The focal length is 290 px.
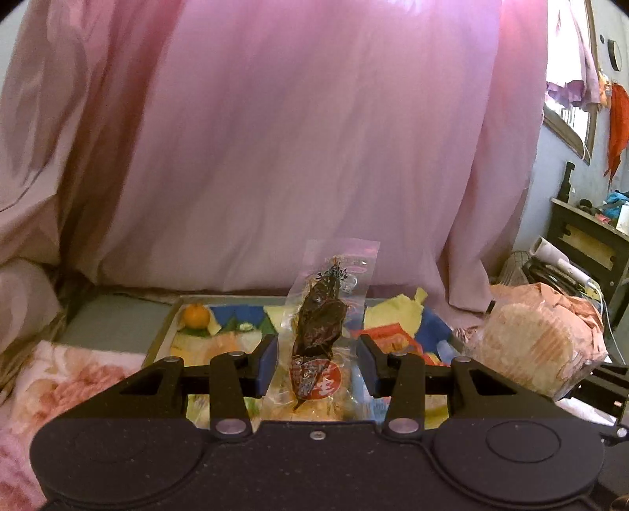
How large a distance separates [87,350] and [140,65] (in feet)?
1.232

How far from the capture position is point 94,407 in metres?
0.054

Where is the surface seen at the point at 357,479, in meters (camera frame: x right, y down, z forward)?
(0.008, 0.040, 0.046)

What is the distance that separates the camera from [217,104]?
1.132 feet

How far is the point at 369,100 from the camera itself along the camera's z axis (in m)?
0.363

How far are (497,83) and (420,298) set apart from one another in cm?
46.8

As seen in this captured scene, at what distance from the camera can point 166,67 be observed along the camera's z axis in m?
0.257

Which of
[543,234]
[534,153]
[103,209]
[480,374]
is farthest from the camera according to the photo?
[543,234]

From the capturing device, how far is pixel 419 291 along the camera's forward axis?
0.428 m

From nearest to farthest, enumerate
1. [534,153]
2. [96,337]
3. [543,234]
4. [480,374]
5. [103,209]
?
[480,374] < [96,337] < [103,209] < [534,153] < [543,234]

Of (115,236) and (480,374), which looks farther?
(115,236)

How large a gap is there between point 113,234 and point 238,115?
0.838ft

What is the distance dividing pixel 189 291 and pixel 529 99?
75.5cm

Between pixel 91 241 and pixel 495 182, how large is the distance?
0.752 meters

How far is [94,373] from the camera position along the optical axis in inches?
8.81

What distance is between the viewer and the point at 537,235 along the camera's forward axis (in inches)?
32.55

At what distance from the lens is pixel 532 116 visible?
43.4 cm

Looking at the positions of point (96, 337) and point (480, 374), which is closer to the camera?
point (480, 374)

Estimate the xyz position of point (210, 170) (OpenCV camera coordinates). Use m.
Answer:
(-0.157, -0.149, 0.395)

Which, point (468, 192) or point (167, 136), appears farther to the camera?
point (468, 192)

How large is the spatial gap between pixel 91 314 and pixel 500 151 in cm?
79.2

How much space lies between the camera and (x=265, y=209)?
413 mm

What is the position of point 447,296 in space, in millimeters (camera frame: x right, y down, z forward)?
(282, 55, 599)
